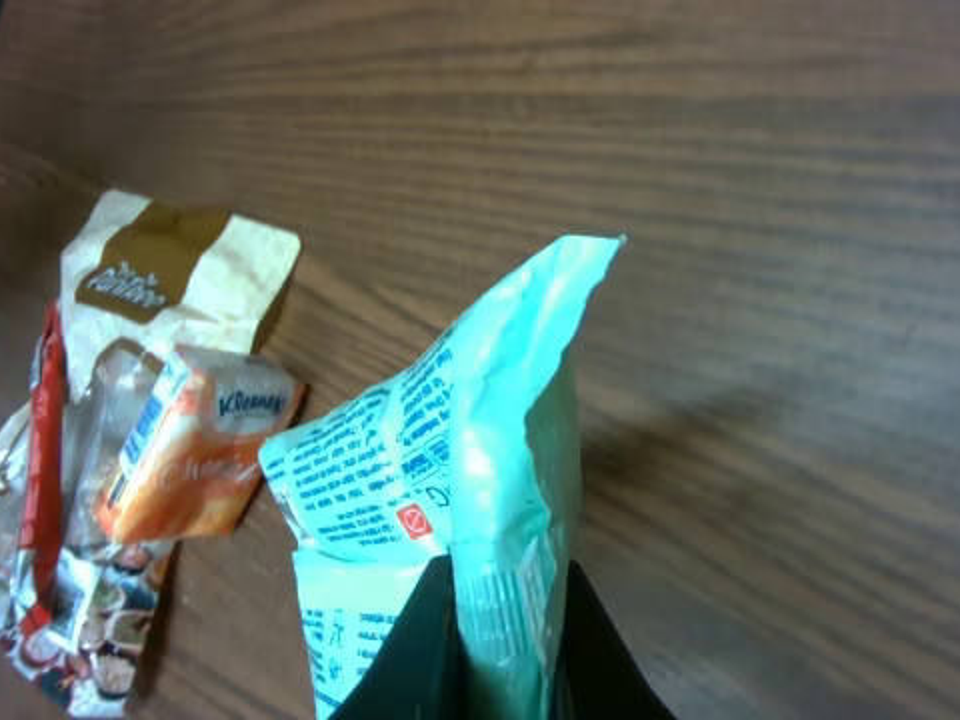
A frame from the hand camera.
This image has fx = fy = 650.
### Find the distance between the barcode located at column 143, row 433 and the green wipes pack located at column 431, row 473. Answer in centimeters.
Measured in 3D, the distance from the barcode located at column 143, row 433 to the green wipes pack located at column 431, row 473 is 18.0cm.

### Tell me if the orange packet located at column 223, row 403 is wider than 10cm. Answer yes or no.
No

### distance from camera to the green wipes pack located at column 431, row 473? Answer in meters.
The distance from the camera to the green wipes pack located at column 431, row 473 is 0.098m.

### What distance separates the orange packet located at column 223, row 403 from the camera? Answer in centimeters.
Measured from the camera, the orange packet located at column 223, row 403 is 23.4cm away.

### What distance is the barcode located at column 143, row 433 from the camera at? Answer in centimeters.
The distance from the camera to the barcode located at column 143, row 433 is 23.0cm.

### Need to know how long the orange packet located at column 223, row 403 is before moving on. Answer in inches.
Along its longest axis, the orange packet located at column 223, row 403 measures 3.0in.

